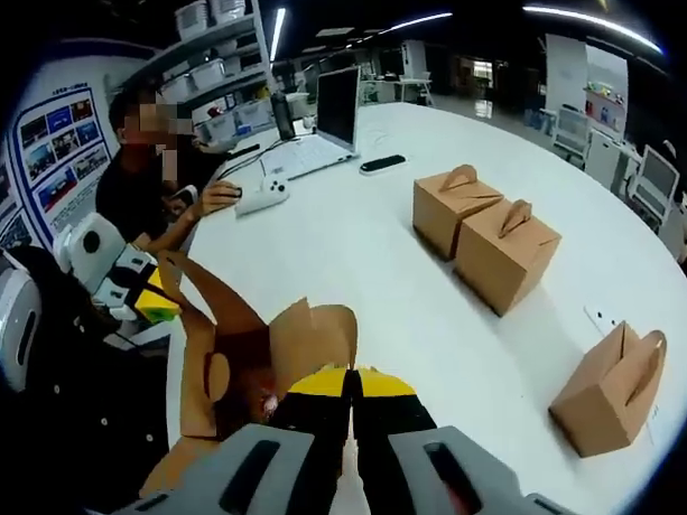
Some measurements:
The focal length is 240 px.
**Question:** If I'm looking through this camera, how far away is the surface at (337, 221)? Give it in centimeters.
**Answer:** 41.3

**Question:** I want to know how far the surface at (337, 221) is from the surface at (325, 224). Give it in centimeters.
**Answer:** 2.2

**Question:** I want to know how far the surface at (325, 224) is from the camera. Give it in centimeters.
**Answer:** 41.2

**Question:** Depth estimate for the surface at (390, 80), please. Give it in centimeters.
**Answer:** 450.8

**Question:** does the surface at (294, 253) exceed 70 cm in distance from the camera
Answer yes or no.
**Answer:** No

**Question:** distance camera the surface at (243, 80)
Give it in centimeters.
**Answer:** 157.4

